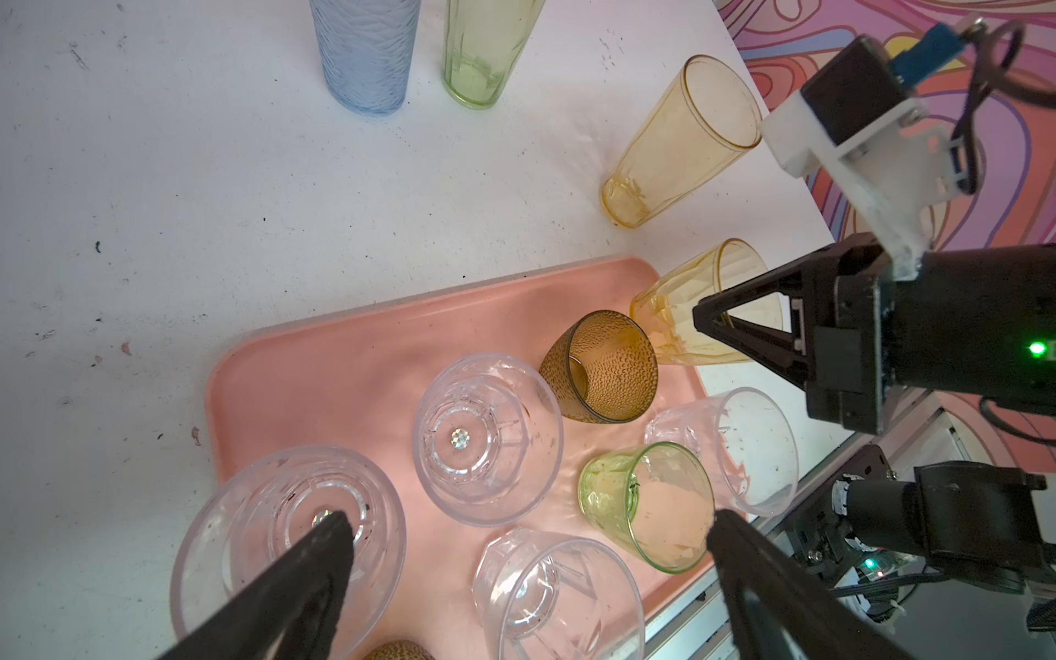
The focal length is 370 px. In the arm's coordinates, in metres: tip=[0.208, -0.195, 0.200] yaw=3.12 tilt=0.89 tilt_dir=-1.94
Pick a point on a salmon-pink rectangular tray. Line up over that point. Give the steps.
Salmon-pink rectangular tray: pixel (328, 381)
Spot straight below the gripper: (447, 507)
Gap right in the picture ≈ -0.070 m
Gap up in the picture ≈ 0.071 m
Picture right, in the arm's axes = (cos(yaw), sin(yaw)) = (cos(3.12), sin(3.12)) = (-1.000, 0.022)
Picture up, in the arm's axes = (-sin(yaw), cos(yaw)) = (-0.022, -1.000)
Move = gap right × picture right + gap up × picture up = -0.070 × (-1.000, 0.022) + 0.071 × (-0.022, -1.000) = (0.068, -0.073) m
Target = tip + move = (0.208, -0.195) + (0.068, -0.073) = (0.276, -0.268) m
Length of the move = √(0.068² + (-0.073)²) = 0.100 m
Lined up already (within 0.02 m)? 0.100 ≥ 0.02, so no
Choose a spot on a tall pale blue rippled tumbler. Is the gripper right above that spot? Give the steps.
Tall pale blue rippled tumbler: pixel (364, 31)
Spot straight below the gripper: (447, 507)
Gap right in the picture ≈ -0.076 m
Gap up in the picture ≈ 0.281 m
Picture right, in the arm's axes = (cos(yaw), sin(yaw)) = (cos(3.12), sin(3.12)) = (-1.000, 0.022)
Picture up, in the arm's axes = (-sin(yaw), cos(yaw)) = (-0.022, -1.000)
Move = gap right × picture right + gap up × picture up = -0.076 × (-1.000, 0.022) + 0.281 × (-0.022, -1.000) = (0.070, -0.283) m
Target = tip + move = (0.208, -0.195) + (0.070, -0.283) = (0.278, -0.478) m
Length of the move = √(0.070² + (-0.283)²) = 0.292 m
Lined up (within 0.02 m)? 0.292 ≥ 0.02, so no
